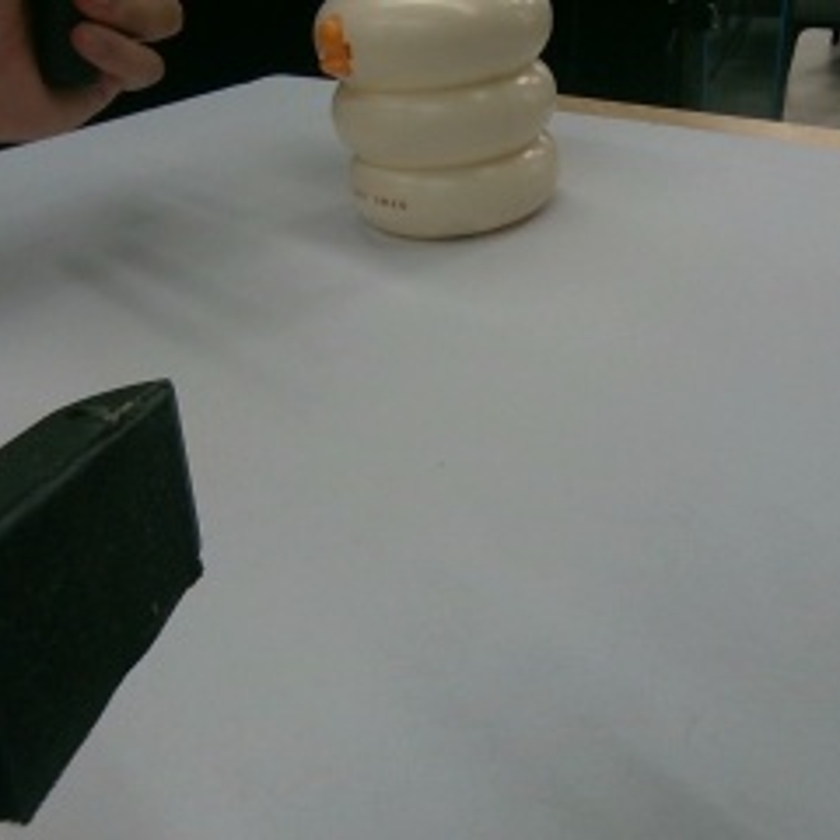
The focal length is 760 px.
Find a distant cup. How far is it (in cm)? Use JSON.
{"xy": [449, 120], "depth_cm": 31.3}
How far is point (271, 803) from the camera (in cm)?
14.1
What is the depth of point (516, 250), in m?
0.334
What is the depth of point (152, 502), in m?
0.080
